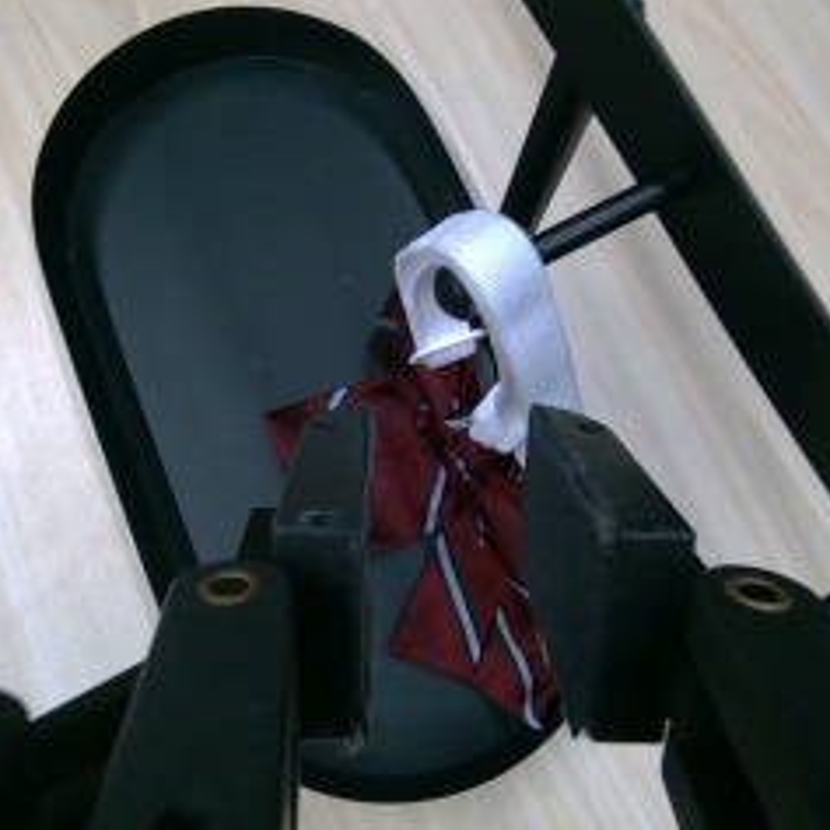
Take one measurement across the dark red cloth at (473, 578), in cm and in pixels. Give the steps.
Actual size: about 12.8 cm
Endpoints: (361, 385), (548, 706)
Size in pixels = sqrt((548 - 361)^2 + (706 - 385)^2) = 371 px
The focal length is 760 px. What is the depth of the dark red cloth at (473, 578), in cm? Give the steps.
Distance = focal length * actual size / size in pixels = 760 * 12.8 / 371 = 26.2 cm
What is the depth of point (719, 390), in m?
0.298
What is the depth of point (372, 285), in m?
0.302
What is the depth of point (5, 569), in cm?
28.0
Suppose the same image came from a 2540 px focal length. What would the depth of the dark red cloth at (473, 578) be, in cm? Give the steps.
Distance = focal length * actual size / size in pixels = 2540 * 12.8 / 371 = 87.6 cm
